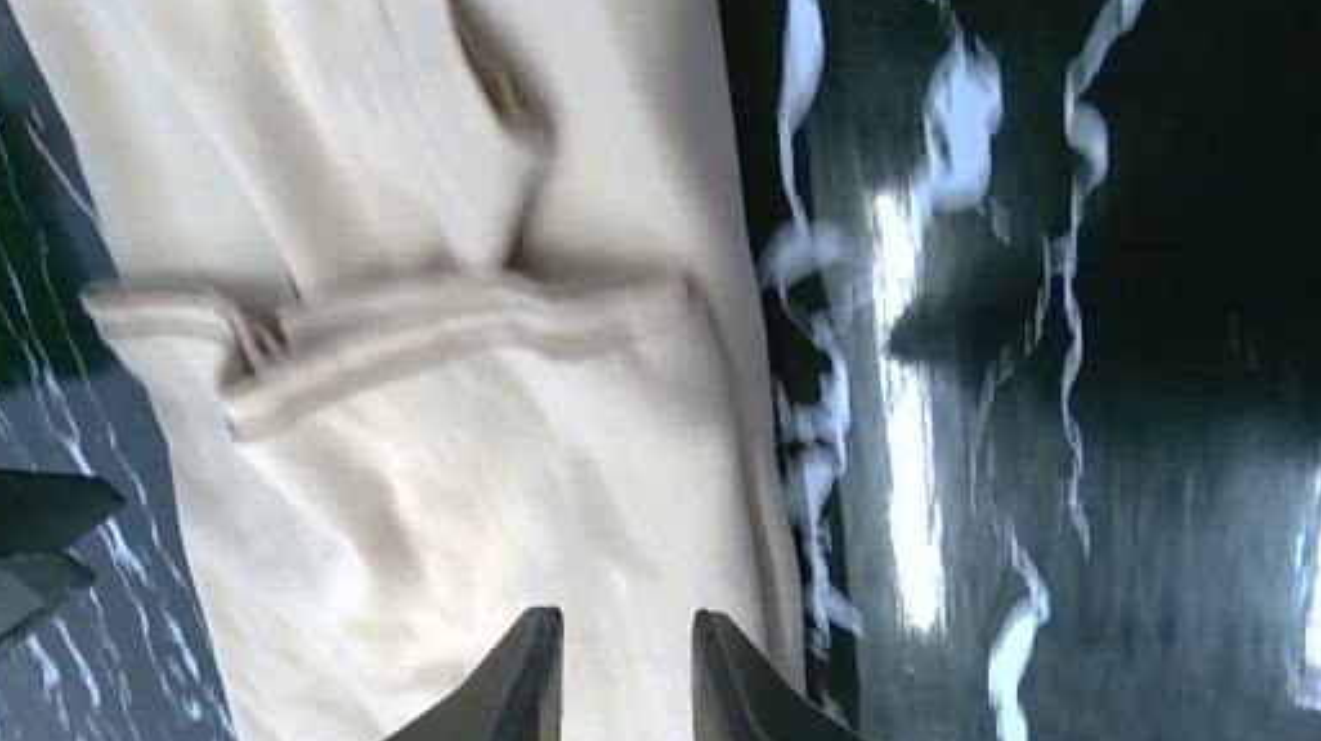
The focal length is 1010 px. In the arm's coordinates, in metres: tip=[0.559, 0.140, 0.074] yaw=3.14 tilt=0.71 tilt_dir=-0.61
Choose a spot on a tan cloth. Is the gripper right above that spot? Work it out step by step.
Tan cloth: pixel (330, 129)
Going straight down, the gripper lands at: (810, 473)
Error right in the picture ≈ -0.109 m
Error up in the picture ≈ 0.056 m
Picture right, in the arm's axes = (cos(yaw), sin(yaw)) = (cos(3.14), sin(3.14)) = (-1.000, 0.002)
Picture up, in the arm's axes = (-sin(yaw), cos(yaw)) = (-0.002, -1.000)
Move = error right × picture right + error up × picture up = -0.109 × (-1.000, 0.002) + 0.056 × (-0.002, -1.000) = (0.109, -0.056) m
Target = tip + move = (0.559, 0.140) + (0.109, -0.056) = (0.668, 0.084) m
Length of the move = √(0.109² + (-0.056)²) = 0.123 m
Lined up (within 0.02 m)? 0.123 ≥ 0.02, so no
